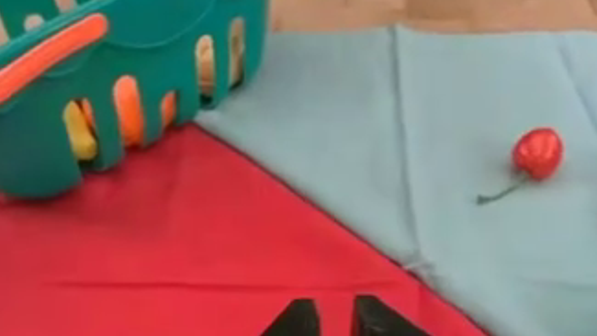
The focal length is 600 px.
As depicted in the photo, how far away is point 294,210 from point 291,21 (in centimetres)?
21.6

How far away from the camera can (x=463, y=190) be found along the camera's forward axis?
1.000ft

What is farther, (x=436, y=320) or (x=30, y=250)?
(x=30, y=250)

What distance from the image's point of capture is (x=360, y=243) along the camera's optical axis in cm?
27.3

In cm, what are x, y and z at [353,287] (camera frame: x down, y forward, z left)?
(5.1, 25.2, -2.4)

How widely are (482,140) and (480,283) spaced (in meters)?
0.109

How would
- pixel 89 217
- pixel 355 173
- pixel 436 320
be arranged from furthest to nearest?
pixel 355 173 > pixel 89 217 > pixel 436 320

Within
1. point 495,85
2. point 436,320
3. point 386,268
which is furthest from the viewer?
point 495,85

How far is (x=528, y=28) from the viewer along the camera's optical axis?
1.461ft

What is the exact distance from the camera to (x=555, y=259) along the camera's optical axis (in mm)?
266

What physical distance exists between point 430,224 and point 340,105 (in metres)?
0.111

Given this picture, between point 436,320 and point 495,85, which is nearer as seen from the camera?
point 436,320

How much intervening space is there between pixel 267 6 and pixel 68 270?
19.0cm

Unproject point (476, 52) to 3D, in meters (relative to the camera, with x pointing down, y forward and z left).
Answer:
(-0.077, 0.412, -0.120)

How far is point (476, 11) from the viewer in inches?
18.43

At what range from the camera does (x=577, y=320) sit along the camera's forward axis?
0.237m

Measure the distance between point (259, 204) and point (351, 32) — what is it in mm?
192

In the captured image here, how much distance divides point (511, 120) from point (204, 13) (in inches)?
7.22

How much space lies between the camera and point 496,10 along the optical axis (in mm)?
470

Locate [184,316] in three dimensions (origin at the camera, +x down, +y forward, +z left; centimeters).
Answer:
(6.2, 24.0, 4.7)

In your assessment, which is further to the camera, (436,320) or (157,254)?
(157,254)

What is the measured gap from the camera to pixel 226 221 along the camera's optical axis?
0.941ft

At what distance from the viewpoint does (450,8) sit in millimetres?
472
